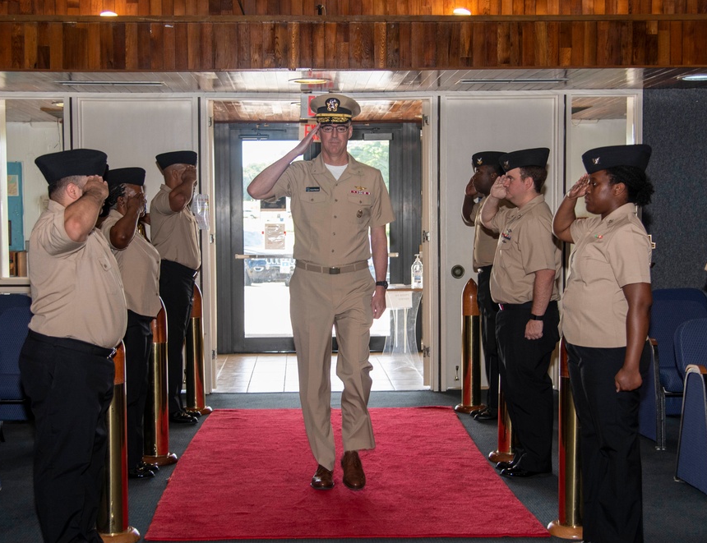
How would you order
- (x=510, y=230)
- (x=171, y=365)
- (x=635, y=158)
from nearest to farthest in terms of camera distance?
(x=635, y=158), (x=510, y=230), (x=171, y=365)

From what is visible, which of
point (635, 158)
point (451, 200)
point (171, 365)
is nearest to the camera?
point (635, 158)

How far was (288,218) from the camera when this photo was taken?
387 inches

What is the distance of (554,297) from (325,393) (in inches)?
61.1

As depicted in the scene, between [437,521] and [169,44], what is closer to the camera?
[437,521]

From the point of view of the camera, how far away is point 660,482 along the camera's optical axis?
4.68 m

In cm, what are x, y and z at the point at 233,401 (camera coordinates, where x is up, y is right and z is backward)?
(-105, -96, -700)

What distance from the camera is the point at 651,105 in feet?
24.3

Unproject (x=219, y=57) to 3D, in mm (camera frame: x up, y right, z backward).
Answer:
(1532, -964, -6253)

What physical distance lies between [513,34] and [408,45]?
2.49 ft

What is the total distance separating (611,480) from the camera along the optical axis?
3.39 m

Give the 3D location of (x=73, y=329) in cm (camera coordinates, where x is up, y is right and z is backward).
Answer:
(-21, -103, -320)

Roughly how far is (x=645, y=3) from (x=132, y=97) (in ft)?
13.9

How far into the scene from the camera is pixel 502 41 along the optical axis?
20.8 feet

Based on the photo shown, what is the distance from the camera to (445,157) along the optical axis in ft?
24.0

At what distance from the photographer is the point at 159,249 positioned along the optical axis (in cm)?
601

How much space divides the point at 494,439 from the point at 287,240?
15.3ft

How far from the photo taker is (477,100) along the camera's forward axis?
7316 mm

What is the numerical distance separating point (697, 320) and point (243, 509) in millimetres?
2703

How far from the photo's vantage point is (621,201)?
11.3ft

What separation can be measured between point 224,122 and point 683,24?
192 inches

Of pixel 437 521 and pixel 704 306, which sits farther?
pixel 704 306
